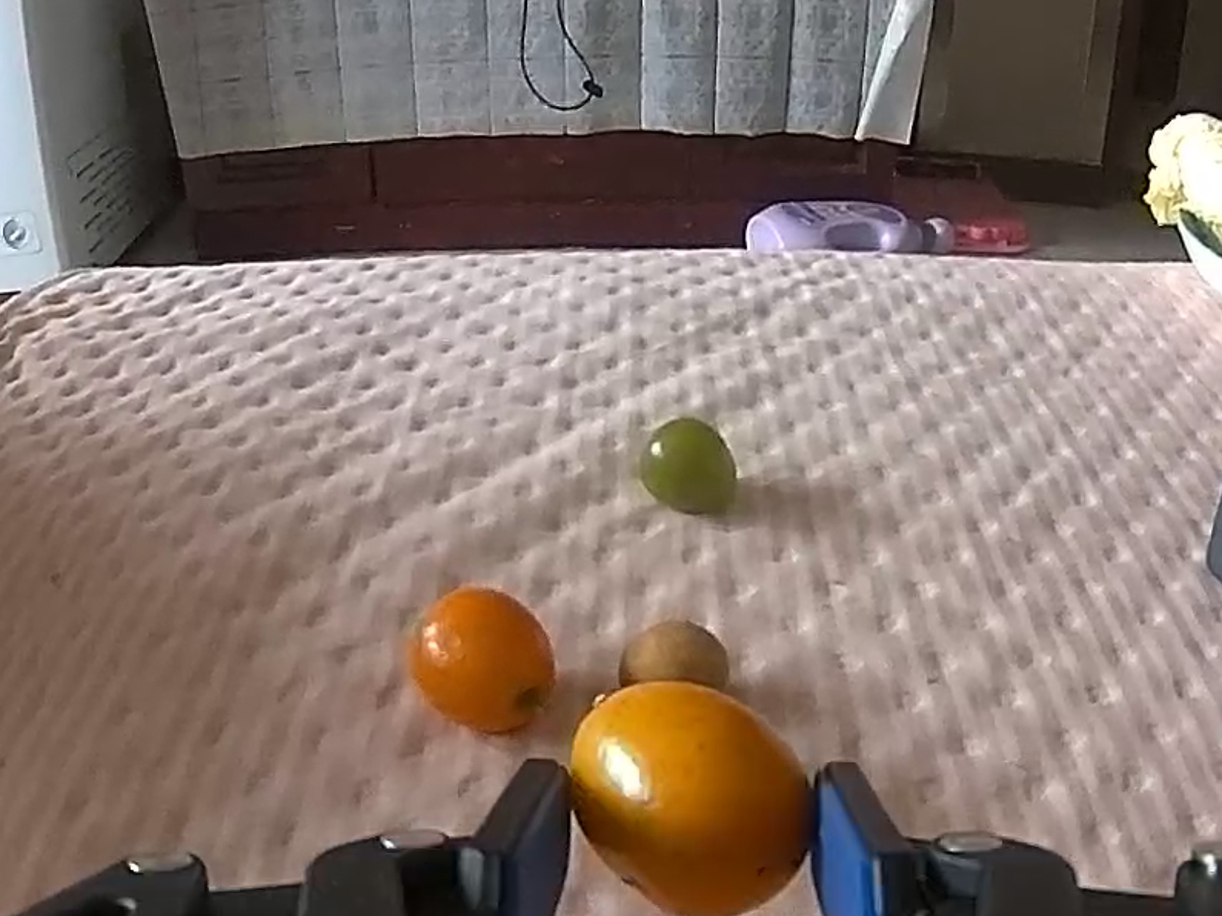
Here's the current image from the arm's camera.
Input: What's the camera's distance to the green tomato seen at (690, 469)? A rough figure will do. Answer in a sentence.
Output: The depth of the green tomato seen at (690, 469) is 0.33 meters.
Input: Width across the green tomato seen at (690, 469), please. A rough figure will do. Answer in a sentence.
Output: From the image, the width of the green tomato seen at (690, 469) is estimated at 0.03 meters.
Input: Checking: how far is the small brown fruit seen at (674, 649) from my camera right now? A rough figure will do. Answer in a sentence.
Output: In camera coordinates, the small brown fruit seen at (674, 649) has a depth of 0.26 meters.
